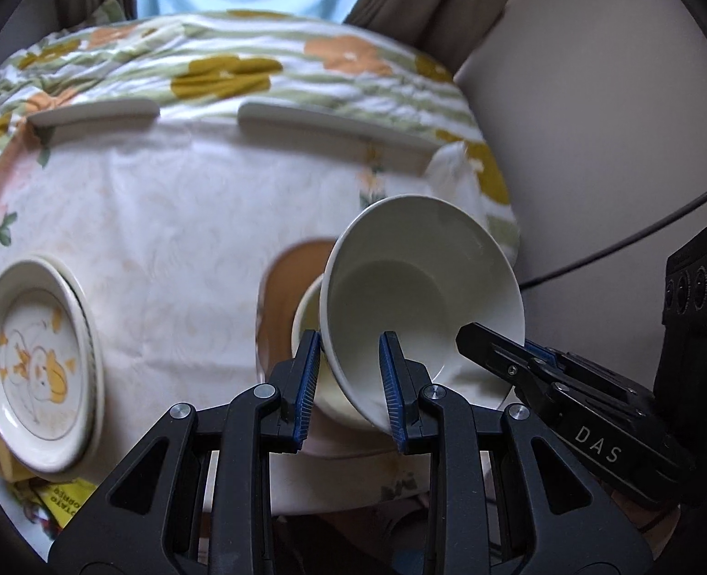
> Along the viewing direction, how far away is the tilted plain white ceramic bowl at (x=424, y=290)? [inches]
Roughly 6.1 in.
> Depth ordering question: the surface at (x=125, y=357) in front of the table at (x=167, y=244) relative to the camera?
Yes.
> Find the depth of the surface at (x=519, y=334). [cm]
Roughly 12.8 cm.
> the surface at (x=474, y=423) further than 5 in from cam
No.
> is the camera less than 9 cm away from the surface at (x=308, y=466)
No.
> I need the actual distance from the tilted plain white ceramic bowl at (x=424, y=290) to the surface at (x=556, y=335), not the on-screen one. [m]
Roughly 0.740 m.
